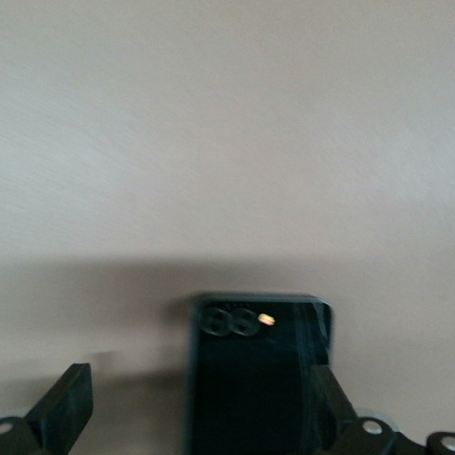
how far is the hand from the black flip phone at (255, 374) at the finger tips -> 0.024m.
